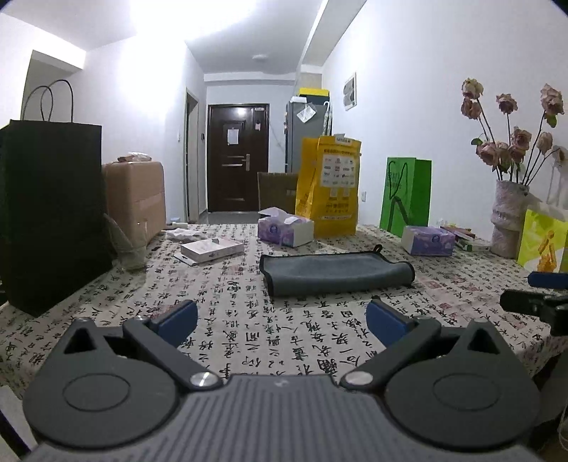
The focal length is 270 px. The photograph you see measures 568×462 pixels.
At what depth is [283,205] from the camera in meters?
1.505

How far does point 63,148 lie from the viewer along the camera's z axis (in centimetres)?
33.4

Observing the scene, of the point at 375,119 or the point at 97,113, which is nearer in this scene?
the point at 375,119

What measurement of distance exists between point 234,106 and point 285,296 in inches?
194.09

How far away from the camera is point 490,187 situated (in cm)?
80.2

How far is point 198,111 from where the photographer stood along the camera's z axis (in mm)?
4124

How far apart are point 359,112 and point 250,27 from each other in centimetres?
187.4

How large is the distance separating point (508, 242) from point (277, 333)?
762 millimetres

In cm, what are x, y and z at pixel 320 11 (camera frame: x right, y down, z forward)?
(38.0, -227.2, 193.8)

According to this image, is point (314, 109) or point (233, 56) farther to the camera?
point (233, 56)

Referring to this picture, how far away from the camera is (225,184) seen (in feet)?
15.910

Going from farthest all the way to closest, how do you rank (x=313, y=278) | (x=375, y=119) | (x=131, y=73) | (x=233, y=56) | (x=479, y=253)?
(x=233, y=56) > (x=131, y=73) > (x=375, y=119) > (x=479, y=253) > (x=313, y=278)

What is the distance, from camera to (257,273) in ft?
1.754

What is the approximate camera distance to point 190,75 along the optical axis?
328.2 cm

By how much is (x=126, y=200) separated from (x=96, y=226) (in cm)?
10.9

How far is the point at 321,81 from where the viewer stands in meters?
3.516

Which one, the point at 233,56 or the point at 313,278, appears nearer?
the point at 313,278

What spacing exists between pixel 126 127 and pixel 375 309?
10.816 feet

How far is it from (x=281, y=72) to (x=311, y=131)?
194.6cm

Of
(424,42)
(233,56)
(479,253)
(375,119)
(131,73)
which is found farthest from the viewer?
(233,56)

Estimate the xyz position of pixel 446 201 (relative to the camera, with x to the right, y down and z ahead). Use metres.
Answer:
(0.803, -0.173, 1.114)

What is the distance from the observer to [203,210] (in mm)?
4789

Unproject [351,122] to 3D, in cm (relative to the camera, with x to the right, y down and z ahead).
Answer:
(69.0, -115.0, 243.8)
